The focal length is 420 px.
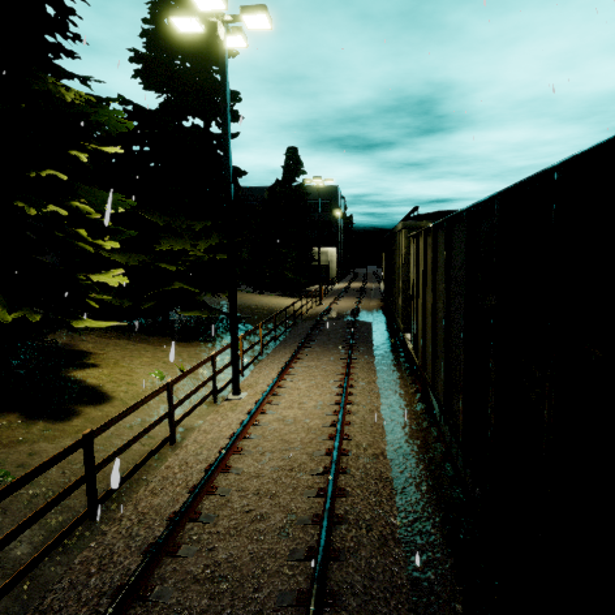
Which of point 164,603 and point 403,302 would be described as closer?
point 164,603

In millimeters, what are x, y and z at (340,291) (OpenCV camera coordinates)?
(3860, -1796, 46702)

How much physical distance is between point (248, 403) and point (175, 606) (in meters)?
6.42

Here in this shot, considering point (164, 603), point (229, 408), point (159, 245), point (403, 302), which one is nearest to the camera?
point (164, 603)

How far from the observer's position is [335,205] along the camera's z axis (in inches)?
2599

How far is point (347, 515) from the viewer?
6.13 metres

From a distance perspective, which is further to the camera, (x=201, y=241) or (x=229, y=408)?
(x=201, y=241)

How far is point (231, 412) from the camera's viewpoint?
34.9ft

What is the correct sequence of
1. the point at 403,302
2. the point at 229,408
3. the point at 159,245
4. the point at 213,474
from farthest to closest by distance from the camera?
1. the point at 159,245
2. the point at 403,302
3. the point at 229,408
4. the point at 213,474

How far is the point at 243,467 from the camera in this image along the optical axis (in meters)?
7.76

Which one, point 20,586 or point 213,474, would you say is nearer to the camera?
point 20,586

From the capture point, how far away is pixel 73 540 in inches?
241

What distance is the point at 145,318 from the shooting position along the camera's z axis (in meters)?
20.0

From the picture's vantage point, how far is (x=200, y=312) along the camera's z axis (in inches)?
688

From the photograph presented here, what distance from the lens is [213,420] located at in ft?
33.8

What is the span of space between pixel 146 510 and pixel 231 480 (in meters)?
1.34

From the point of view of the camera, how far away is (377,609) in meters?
4.53

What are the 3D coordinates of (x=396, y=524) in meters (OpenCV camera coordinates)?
(1.32, 3.17, 6.02)

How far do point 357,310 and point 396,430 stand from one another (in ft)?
66.7

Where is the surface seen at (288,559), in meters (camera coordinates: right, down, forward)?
(-0.22, 3.19, 5.33)

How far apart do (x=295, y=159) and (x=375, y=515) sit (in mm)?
38916

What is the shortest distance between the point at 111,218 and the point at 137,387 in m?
8.45

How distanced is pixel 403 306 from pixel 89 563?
946cm
